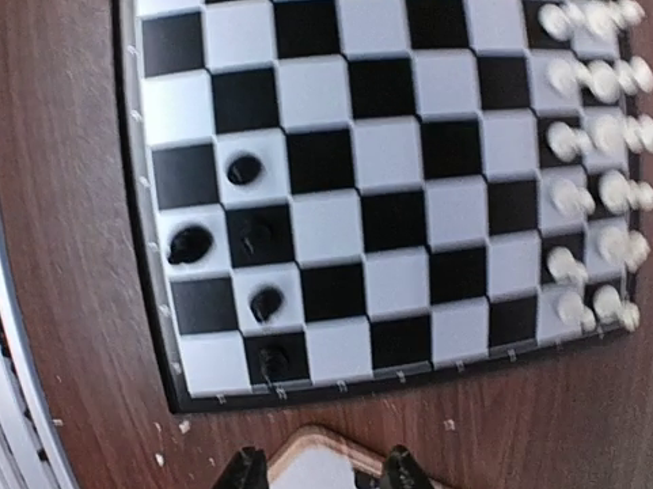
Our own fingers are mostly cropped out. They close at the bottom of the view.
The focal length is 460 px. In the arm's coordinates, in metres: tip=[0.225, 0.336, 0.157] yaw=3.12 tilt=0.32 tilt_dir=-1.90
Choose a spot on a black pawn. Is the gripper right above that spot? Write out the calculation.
Black pawn: at (245, 169)
Where the gripper would land: (296, 304)
Offset right in the image ≈ -0.021 m
Offset up in the image ≈ 0.065 m
Image right, in the arm's axes = (cos(yaw), sin(yaw)) = (cos(3.12), sin(3.12)) = (-1.000, 0.022)
Image up, in the arm's axes = (-sin(yaw), cos(yaw)) = (-0.022, -1.000)
Move = offset right · image right + offset up · image up = -0.021 · (-1.000, 0.022) + 0.065 · (-0.022, -1.000) = (0.020, -0.065) m
Target = tip + move = (0.225, 0.336) + (0.020, -0.065) = (0.245, 0.271) m
Length of the move = √(0.020² + (-0.065)²) = 0.068 m
Lined up (within 0.02 m)? 0.068 ≥ 0.02, so no
